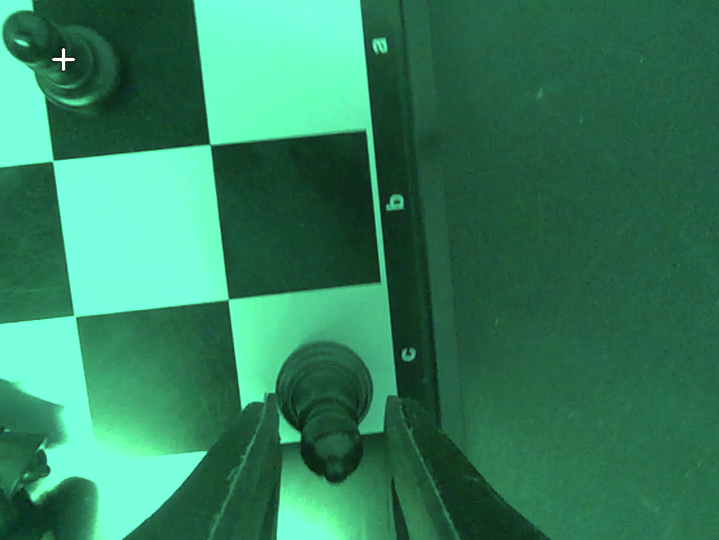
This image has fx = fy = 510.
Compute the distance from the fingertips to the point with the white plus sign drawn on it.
around 0.080 meters
